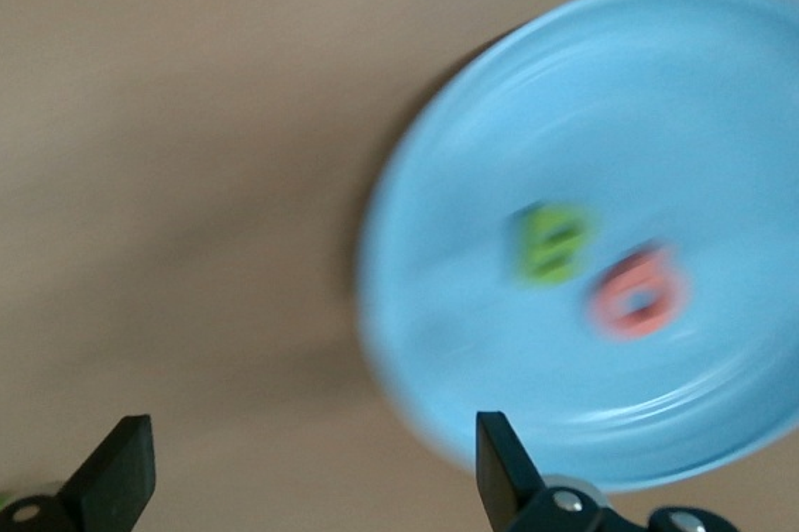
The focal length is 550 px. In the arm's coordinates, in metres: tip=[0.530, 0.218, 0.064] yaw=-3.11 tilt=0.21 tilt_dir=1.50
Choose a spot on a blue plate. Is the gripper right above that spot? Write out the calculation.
Blue plate: at (686, 95)
Spot straight below the gripper: (326, 315)
Error right in the image ≈ 0.132 m
Error up in the image ≈ 0.090 m
Image right, in the arm's axes = (cos(yaw), sin(yaw)) = (cos(-3.11), sin(-3.11)) = (-1.000, -0.032)
Image up, in the arm's axes = (-sin(yaw), cos(yaw)) = (0.032, -1.000)
Move = error right × image right + error up × image up = 0.132 × (-1.000, -0.032) + 0.090 × (0.032, -1.000) = (-0.129, -0.094) m
New position = tip + move = (0.530, 0.218) + (-0.129, -0.094) = (0.401, 0.124) m
Length of the move = √((-0.129)² + (-0.094)²) = 0.160 m
Lined up (within 0.02 m)? 0.160 ≥ 0.02, so no
